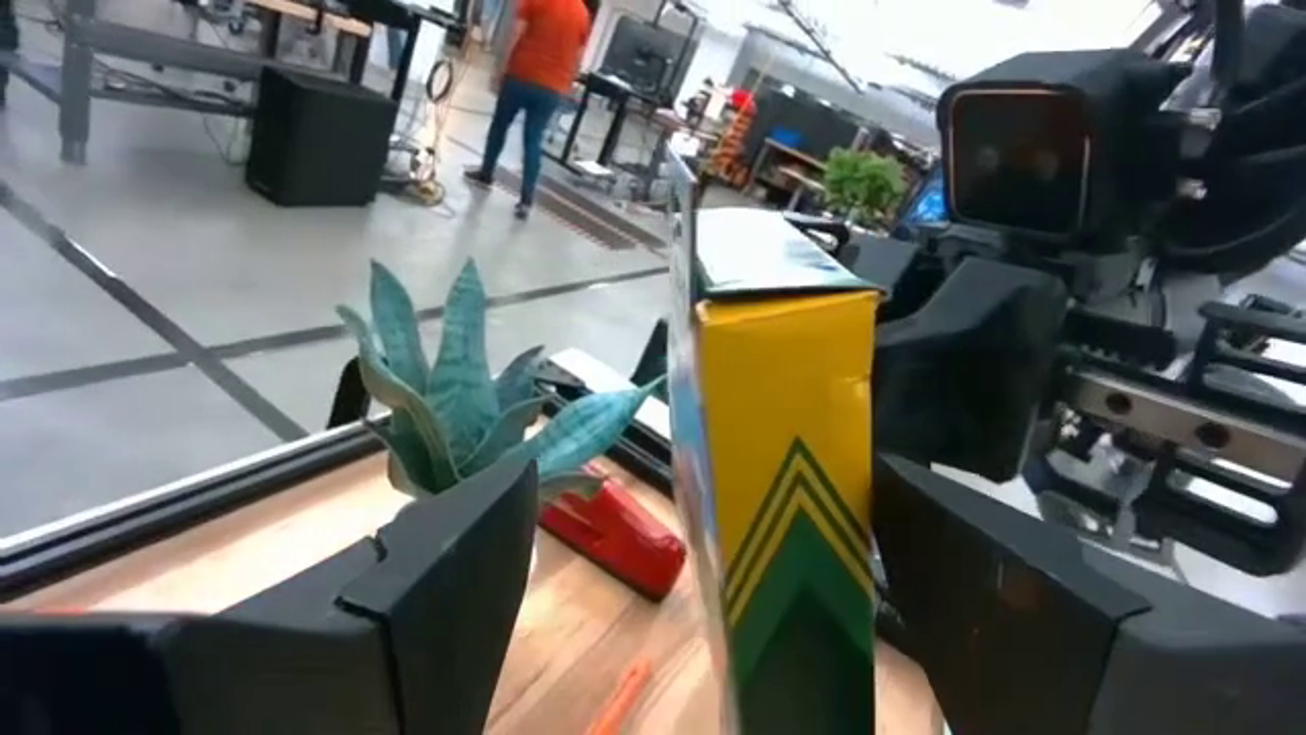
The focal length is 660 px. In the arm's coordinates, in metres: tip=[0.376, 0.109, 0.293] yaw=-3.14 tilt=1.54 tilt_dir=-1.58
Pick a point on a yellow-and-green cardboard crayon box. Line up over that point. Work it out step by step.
Yellow-and-green cardboard crayon box: pixel (772, 319)
Going straight down, the gripper lands at: (718, 488)
Offset right in the picture ≈ -0.008 m (measured in the arm's xy plane; from this camera angle, the point appears right of the landing spot)
Offset up in the picture ≈ -0.011 m (measured in the arm's xy plane; from this camera angle, the point appears above the landing spot)
Picture right, in the arm's axes = (cos(yaw), sin(yaw)) = (cos(-3.14), sin(-3.14)) = (-1.000, -0.002)
Picture up, in the arm's axes = (-sin(yaw), cos(yaw)) = (0.002, -1.000)
Move = offset right * picture right + offset up * picture up = -0.008 * (-1.000, -0.002) + (-0.011) * (0.002, -1.000) = (0.008, 0.011) m
Goal = tip + move = (0.376, 0.109) + (0.008, 0.011) = (0.384, 0.120) m
Length of the move = sqrt(0.008^2 + 0.011^2) = 0.014 m
Lined up to begin with (within 0.02 m)? 0.014 < 0.02, so yes
